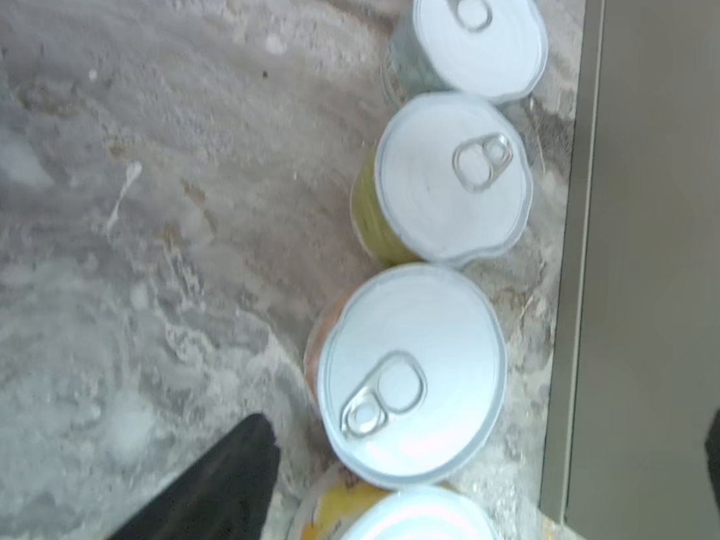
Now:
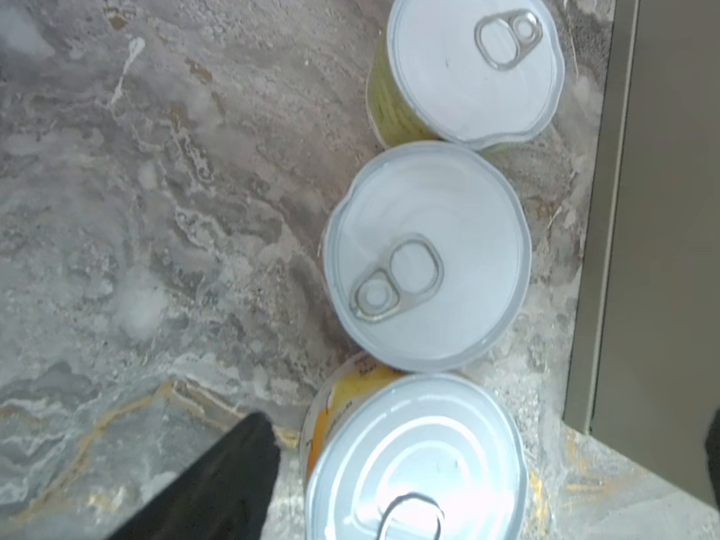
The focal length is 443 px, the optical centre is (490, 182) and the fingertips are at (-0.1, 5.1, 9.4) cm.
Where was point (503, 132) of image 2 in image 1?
[480, 248]
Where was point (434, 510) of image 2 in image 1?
out of view
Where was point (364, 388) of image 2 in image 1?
[352, 507]
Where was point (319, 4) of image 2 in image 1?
[307, 121]
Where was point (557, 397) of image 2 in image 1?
[533, 485]
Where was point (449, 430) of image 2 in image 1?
out of view
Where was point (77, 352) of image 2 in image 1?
[62, 482]
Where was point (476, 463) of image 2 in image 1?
out of view
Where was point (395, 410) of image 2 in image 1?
[383, 531]
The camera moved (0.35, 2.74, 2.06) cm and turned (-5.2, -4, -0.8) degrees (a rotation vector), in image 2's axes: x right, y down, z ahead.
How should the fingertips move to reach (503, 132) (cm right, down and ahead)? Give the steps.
Same point in image 1: (480, 248)
Lens distortion: small, but non-square pixels can throw off triangulation
Depth ≈ 17.6 cm
Right of the camera = (x - centre x) × depth / focal length = (503 - 490) × 17.6 / 443 = 0.5 cm
Down from the camera = (y - centre y) × depth / focal length = (132 - 182) × 17.6 / 443 = -2.0 cm
From the fingertips = (right, down, depth) - fingertips = (0.5, -2.0, 17.6) - (-0.1, 5.1, 9.4) = (0.6, -7.1, 8.2) cm
Between the fingers? no
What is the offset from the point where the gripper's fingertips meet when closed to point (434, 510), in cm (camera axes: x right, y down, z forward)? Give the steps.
Same point in image 1: out of view, so can't triangulate
Depth ≈ 14.3 cm
Right of the camera ≈ -1.8 cm
Down from the camera ≈ 9.9 cm
From the fingertips = (right, down, depth) - fingertips = (-1.8, 9.9, 14.3) - (-0.1, 5.1, 9.4) = (-1.7, 4.8, 4.9) cm
Between the fingers? no
